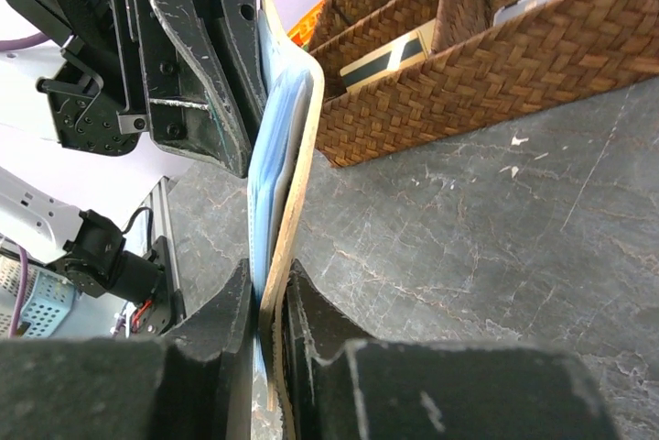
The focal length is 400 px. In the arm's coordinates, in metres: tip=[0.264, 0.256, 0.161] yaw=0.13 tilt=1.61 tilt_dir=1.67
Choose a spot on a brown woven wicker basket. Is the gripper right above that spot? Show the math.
Brown woven wicker basket: pixel (579, 48)
Going straight down, the gripper lands at: (445, 377)
Error right in the picture ≈ 0.145 m
Error up in the picture ≈ 0.137 m
Picture right, in the arm's axes = (cos(yaw), sin(yaw)) = (cos(0.13), sin(0.13)) = (0.992, 0.130)
Picture up, in the arm's axes = (-sin(yaw), cos(yaw)) = (-0.130, 0.992)
Move = error right × picture right + error up × picture up = 0.145 × (0.992, 0.130) + 0.137 × (-0.130, 0.992) = (0.126, 0.155) m
Target = tip + move = (0.264, 0.256) + (0.126, 0.155) = (0.390, 0.411) m
Distance to move = √(0.126² + 0.155²) = 0.200 m
Lined up (within 0.02 m)? 0.200 ≥ 0.02, so no
